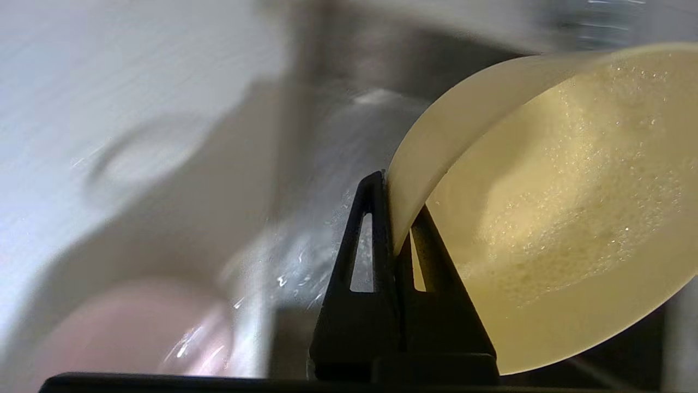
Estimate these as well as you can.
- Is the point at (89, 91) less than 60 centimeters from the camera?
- Yep.
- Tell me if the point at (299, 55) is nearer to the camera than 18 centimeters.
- Nope.
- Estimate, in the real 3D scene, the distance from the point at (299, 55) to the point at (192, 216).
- Approx. 16.1 centimeters.
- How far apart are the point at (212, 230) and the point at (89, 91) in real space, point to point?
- Approx. 13.6 centimeters.
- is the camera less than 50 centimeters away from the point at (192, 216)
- Yep.
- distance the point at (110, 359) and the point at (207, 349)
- Approx. 7.0 centimeters.
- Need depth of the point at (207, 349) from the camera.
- Approx. 28.5 centimeters.
